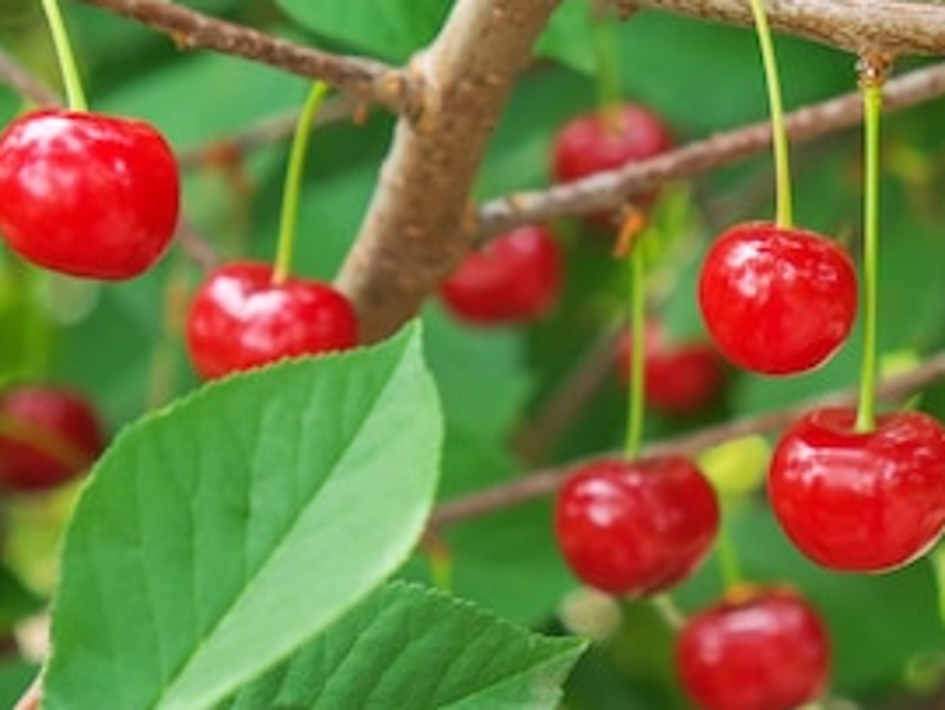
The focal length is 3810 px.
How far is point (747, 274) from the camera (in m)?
0.407
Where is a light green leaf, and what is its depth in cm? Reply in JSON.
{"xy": [222, 554], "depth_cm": 33.5}
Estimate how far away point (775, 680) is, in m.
0.527
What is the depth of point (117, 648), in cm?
33.7
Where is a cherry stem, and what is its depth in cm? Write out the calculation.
Position in the image: (869, 274)
Edge pixels: (866, 431), (873, 57)
Size in pixels = √((873 - 866)² + (431 - 57)²) = 374 px
True size ≈ 3.7 cm
Distance from the camera = focal length × true size / size in pixels = 3810 × 3.7 / 374 = 37.7 cm
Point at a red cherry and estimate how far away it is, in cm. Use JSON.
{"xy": [85, 194], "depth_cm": 41.4}
